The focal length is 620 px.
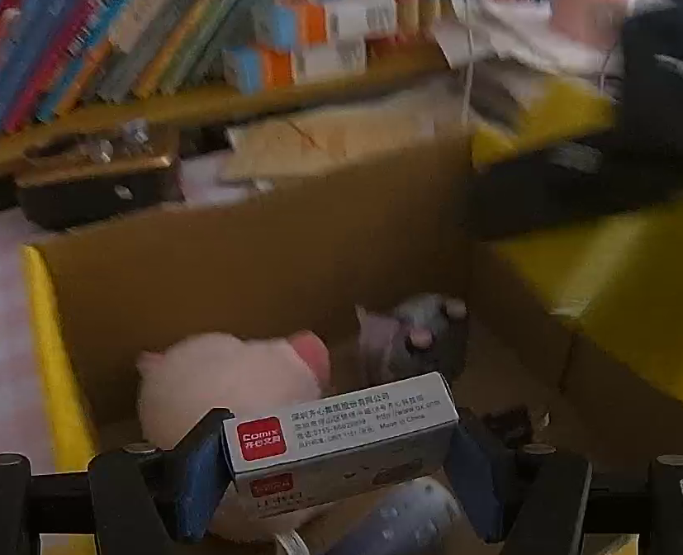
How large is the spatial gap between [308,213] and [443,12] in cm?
48.7

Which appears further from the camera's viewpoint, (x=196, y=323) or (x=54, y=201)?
(x=54, y=201)

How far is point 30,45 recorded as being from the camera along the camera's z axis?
52.2cm

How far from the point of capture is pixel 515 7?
2.110ft

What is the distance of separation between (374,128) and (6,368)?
1.307 ft

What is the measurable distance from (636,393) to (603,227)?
19.6cm

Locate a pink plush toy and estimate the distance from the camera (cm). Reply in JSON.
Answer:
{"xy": [228, 378], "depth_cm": 23.3}

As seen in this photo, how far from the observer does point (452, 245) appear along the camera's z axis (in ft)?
1.157

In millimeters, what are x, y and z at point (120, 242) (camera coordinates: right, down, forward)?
(-96, -15, 257)

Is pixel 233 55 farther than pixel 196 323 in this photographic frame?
Yes

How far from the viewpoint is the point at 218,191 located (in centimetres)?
51.9

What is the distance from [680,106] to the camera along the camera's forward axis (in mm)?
68

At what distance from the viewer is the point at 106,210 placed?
462mm

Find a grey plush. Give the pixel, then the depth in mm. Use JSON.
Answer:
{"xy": [424, 342], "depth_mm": 298}

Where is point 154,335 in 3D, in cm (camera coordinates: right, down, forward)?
(-9.1, 2.8, 28.9)

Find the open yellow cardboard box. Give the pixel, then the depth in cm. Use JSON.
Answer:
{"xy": [53, 353], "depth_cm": 19.8}

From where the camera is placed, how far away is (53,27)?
0.525 m

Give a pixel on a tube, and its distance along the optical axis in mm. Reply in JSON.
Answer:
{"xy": [377, 538], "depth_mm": 219}

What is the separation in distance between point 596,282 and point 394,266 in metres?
0.230

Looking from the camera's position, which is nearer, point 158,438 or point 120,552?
point 120,552

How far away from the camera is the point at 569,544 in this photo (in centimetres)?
7.0
